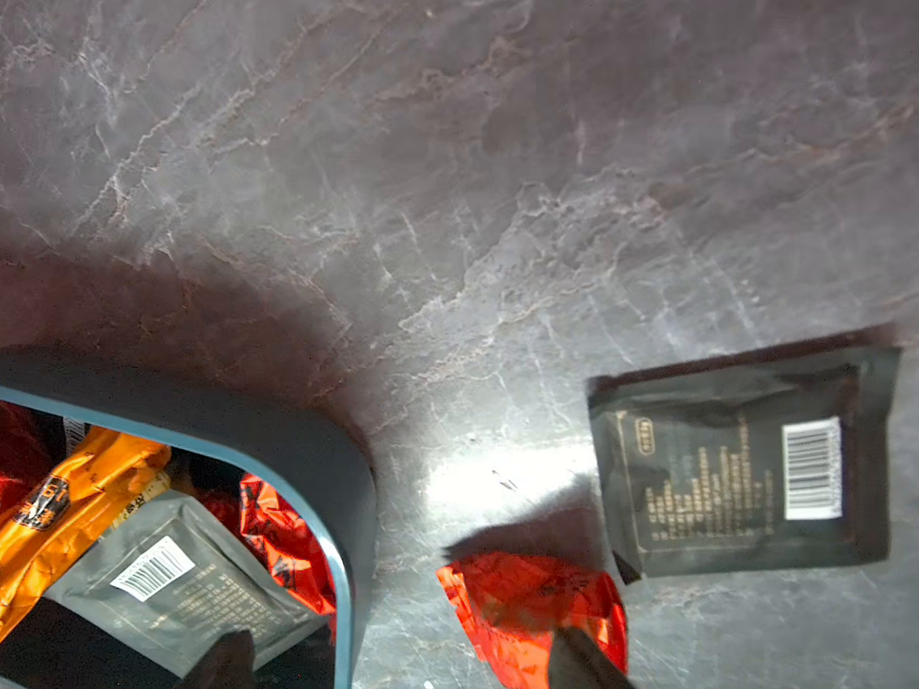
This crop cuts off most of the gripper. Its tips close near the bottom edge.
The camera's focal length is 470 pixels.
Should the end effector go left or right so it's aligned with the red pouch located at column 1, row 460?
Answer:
left
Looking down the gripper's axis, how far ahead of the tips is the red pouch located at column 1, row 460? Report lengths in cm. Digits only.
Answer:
13.4
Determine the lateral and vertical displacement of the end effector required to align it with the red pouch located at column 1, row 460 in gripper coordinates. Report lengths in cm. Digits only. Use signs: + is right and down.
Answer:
-20.2, 4.5
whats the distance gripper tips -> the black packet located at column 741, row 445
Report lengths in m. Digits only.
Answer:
0.144
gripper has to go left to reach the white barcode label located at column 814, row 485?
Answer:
no
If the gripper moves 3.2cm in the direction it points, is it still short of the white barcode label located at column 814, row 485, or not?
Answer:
yes
